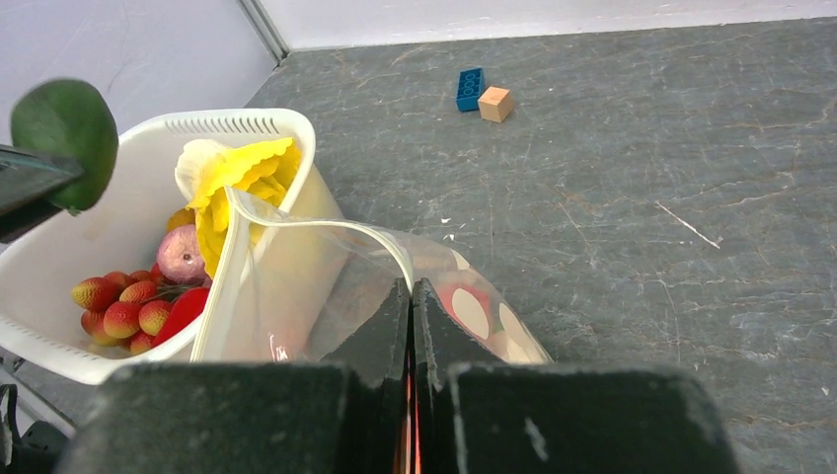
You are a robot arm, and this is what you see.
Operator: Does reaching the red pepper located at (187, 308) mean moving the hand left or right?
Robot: left
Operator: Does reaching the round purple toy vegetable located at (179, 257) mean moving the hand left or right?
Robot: left
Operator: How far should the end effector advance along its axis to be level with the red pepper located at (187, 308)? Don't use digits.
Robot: thirteen centimetres
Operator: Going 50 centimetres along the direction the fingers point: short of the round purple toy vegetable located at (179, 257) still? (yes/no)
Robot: no
